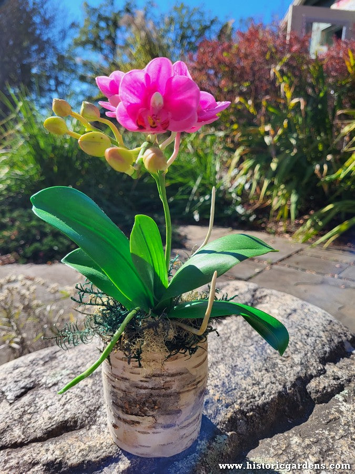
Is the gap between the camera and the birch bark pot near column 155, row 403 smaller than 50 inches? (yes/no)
yes

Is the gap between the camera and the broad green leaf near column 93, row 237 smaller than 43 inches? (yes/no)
yes

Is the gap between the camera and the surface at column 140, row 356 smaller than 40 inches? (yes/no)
yes

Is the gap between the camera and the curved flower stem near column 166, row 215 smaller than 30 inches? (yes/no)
yes

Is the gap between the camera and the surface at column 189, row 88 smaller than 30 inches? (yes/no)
yes

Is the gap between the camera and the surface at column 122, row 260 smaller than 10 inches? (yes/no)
no

